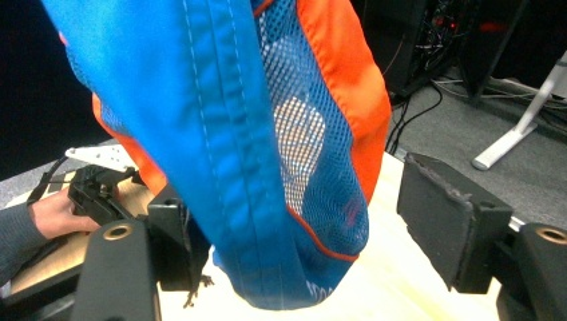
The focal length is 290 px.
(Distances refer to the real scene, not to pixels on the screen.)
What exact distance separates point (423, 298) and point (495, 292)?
0.09 m

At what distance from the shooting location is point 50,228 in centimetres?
39.9

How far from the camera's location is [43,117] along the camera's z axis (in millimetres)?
1225

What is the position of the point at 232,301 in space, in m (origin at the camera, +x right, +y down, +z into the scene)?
(-0.066, 0.182, 0.373)

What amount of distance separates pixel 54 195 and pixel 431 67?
195.6 centimetres

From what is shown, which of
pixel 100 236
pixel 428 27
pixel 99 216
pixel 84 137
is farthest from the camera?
pixel 428 27

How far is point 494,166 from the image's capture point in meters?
1.31

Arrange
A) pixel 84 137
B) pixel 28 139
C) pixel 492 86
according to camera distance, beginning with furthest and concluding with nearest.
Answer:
pixel 492 86
pixel 84 137
pixel 28 139

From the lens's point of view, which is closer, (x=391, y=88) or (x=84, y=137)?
(x=84, y=137)

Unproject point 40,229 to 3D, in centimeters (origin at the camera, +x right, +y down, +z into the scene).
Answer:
(-33.2, 9.5, 39.5)

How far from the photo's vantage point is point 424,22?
59.79 inches

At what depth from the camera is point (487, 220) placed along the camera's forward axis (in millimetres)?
72

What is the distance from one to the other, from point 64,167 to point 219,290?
145.5 cm

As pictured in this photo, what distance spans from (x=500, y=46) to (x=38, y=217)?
169.4 centimetres

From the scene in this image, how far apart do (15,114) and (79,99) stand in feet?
0.74

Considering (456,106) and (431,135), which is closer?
(431,135)

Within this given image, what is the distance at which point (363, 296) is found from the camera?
36.9 cm

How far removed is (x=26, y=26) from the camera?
1016 mm

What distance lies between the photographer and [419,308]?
355 millimetres

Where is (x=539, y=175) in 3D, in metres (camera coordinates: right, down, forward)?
(1.119, 0.069, 1.258)

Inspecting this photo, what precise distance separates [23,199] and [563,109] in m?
2.23

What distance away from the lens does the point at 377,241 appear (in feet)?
1.39

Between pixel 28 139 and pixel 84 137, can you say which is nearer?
pixel 28 139
